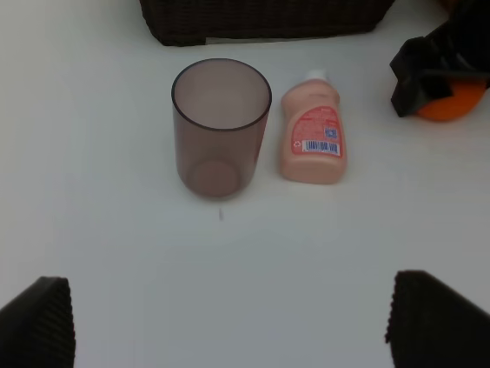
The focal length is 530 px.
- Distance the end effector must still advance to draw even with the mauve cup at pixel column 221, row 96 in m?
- 0.26 metres
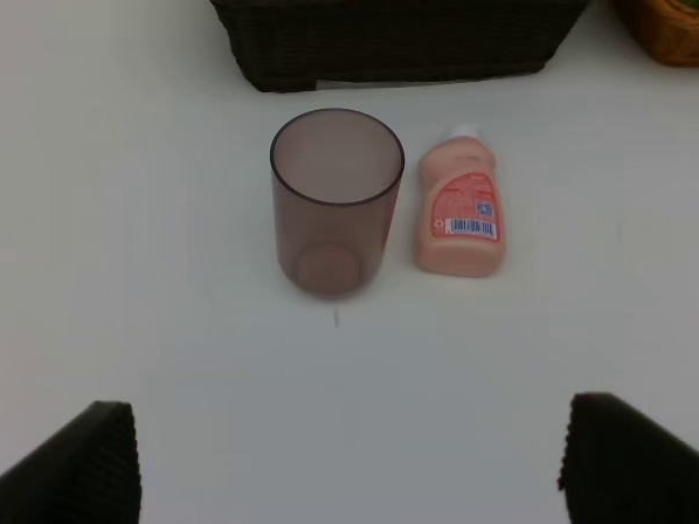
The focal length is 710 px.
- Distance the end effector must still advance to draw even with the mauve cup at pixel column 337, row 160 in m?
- 0.26 metres
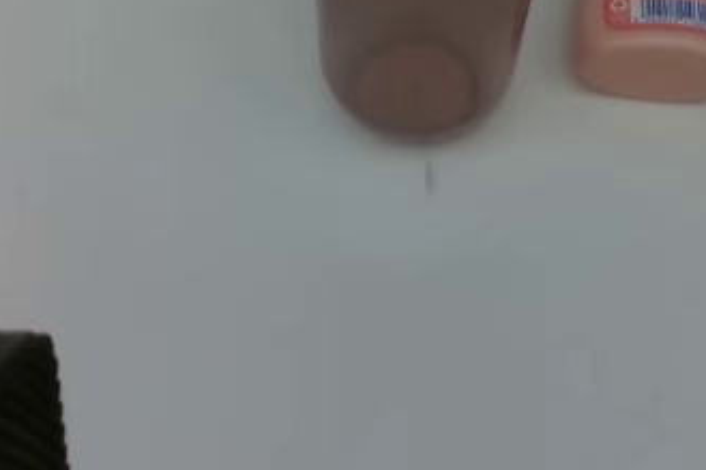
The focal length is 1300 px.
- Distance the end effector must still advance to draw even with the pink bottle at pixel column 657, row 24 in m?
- 0.28 metres
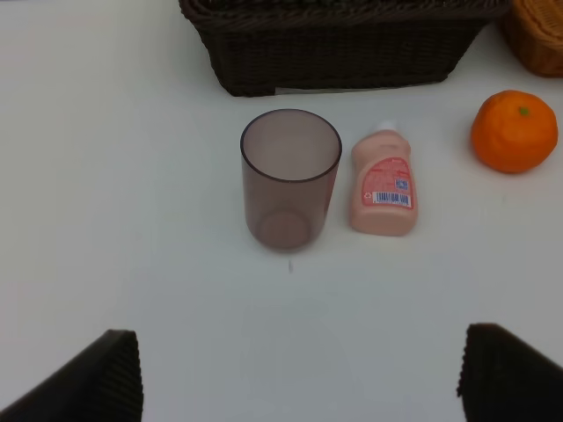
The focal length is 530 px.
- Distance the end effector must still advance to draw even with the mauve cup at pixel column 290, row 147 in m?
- 0.26 metres
